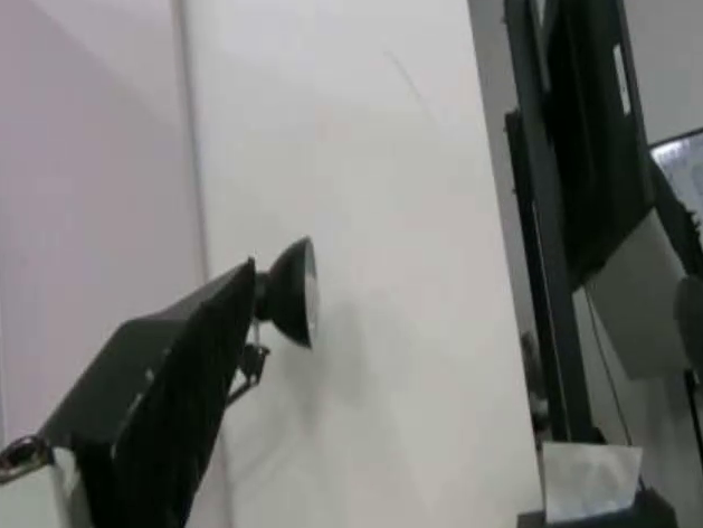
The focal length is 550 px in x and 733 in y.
Looking at the spot at (702, 196) and the spot at (576, 380), the one further back is the spot at (702, 196).
Looking at the spot at (696, 426) and the spot at (364, 20), the one further back is the spot at (696, 426).
In this image, the depth of the spot at (334, 491) is roughly 915 mm.
The spot at (491, 480) is at a depth of 837 mm.
A straight line from the spot at (702, 196) to the spot at (446, 169) would be 2234 mm long.
Relative to the camera, the spot at (446, 169) sits at a depth of 915 mm.
The direct distance between the spot at (334, 491) and the spot at (696, 426) works out to 2373 mm.
